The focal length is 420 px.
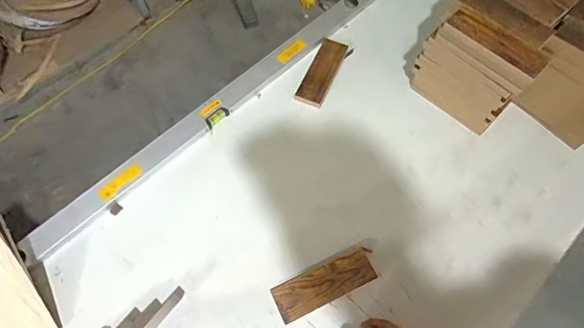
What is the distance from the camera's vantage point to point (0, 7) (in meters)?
1.905

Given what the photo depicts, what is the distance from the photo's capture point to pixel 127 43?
1.913m

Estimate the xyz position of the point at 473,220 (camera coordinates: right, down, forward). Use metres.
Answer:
(0.357, 0.111, 0.815)

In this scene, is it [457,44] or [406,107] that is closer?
[457,44]

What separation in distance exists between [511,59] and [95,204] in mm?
770

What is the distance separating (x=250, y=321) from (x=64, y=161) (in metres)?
1.451

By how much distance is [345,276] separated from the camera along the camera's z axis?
2.327 ft

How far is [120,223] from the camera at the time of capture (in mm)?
780

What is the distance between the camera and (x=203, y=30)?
206.9 cm

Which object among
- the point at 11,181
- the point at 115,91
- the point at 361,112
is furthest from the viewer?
the point at 115,91

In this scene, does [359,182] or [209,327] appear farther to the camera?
[359,182]

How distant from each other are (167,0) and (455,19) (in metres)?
1.823

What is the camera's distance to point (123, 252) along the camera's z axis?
76.9 cm

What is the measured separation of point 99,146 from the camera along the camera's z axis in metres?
1.853

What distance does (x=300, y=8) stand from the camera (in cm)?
204.9

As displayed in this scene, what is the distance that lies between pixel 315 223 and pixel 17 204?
1.484 m

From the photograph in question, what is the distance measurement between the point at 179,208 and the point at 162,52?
1.362 meters

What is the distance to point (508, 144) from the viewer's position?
0.838m

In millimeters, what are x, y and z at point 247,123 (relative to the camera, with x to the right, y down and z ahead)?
(-93, -84, 861)

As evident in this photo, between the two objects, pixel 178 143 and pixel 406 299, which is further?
pixel 178 143

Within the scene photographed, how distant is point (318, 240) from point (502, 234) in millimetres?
362

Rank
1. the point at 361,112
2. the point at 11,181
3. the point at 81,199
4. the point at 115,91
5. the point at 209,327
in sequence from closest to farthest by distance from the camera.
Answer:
the point at 209,327
the point at 81,199
the point at 361,112
the point at 11,181
the point at 115,91

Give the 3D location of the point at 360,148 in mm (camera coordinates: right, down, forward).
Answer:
(136, -31, 822)
